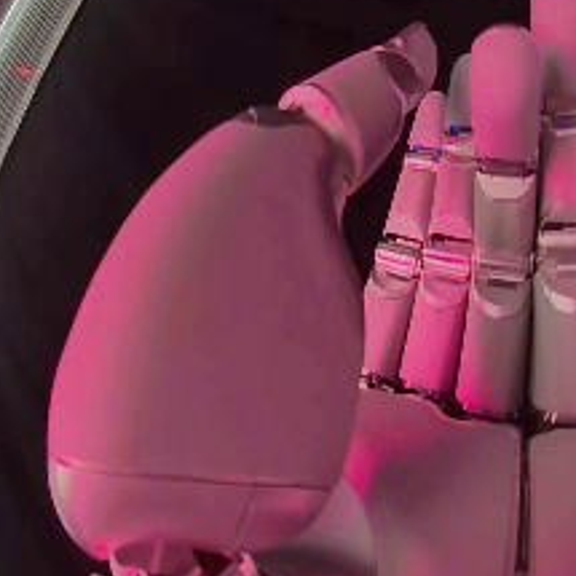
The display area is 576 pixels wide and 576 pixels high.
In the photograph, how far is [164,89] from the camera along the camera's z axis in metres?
0.931

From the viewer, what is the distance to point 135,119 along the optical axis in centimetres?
97.2

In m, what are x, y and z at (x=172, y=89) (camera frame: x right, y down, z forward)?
(-0.332, -0.426, 0.914)

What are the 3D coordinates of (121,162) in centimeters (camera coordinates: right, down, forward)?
(-48.9, -27.1, 96.7)

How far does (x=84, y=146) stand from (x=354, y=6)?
0.946m

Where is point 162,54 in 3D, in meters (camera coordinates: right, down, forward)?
(-0.401, -0.547, 0.967)

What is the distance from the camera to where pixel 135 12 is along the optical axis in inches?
43.49

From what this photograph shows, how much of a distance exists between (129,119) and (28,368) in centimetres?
74.1

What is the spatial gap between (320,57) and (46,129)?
118.7 centimetres

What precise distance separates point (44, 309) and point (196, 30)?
2.791 ft

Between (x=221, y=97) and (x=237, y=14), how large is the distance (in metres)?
0.215

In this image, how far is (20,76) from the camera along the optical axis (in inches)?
50.85

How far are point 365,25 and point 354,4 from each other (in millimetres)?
65

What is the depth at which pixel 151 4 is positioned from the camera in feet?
3.484

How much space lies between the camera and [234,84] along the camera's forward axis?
80.7 centimetres

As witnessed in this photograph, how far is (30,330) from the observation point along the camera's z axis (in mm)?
1067

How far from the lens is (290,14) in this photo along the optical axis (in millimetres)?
754

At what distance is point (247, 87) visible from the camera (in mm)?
783
